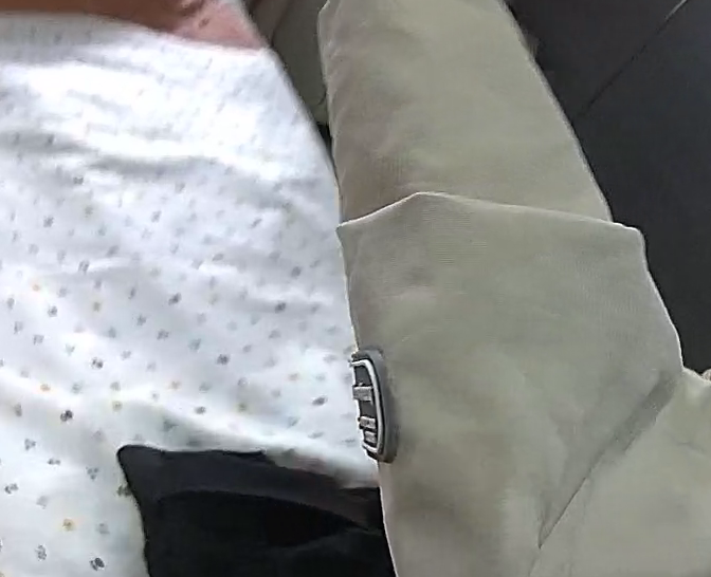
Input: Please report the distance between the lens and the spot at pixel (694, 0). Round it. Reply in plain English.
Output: It's about 44 in away.
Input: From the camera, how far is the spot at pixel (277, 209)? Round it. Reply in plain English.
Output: Its depth is about 22 in.
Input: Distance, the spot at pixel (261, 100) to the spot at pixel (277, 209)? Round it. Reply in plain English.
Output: 7 in
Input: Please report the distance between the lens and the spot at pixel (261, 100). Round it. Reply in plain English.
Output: The camera is 26 in from the spot at pixel (261, 100).
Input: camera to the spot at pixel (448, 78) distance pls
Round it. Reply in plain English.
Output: I'd estimate 6 in.
